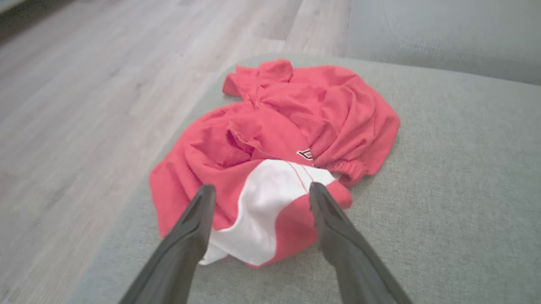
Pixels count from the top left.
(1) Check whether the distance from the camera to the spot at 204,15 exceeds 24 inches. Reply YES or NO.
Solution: YES
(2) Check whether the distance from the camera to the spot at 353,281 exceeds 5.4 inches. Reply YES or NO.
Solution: NO
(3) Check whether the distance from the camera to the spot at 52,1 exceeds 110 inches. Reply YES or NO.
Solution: NO
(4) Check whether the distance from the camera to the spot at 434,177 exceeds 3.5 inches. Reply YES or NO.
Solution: YES
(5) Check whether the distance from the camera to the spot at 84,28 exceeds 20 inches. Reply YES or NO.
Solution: YES
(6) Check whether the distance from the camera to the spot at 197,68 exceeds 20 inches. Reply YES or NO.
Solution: YES
